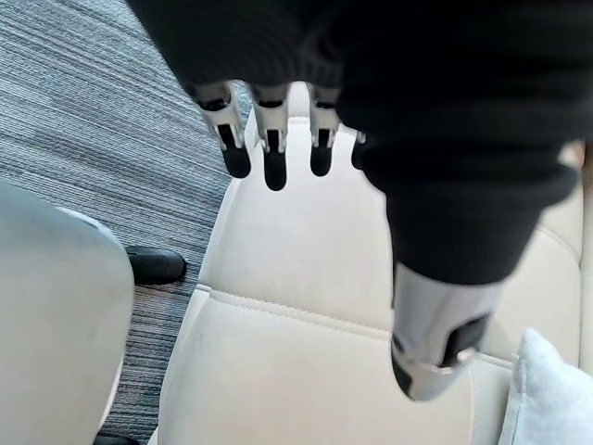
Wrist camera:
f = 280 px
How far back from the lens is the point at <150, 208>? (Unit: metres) 0.558m
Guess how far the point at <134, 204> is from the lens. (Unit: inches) 21.6in
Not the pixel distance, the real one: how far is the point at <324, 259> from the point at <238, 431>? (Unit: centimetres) 15.2cm
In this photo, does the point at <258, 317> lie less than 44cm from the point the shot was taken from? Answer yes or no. Yes
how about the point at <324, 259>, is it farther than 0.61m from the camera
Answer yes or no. No
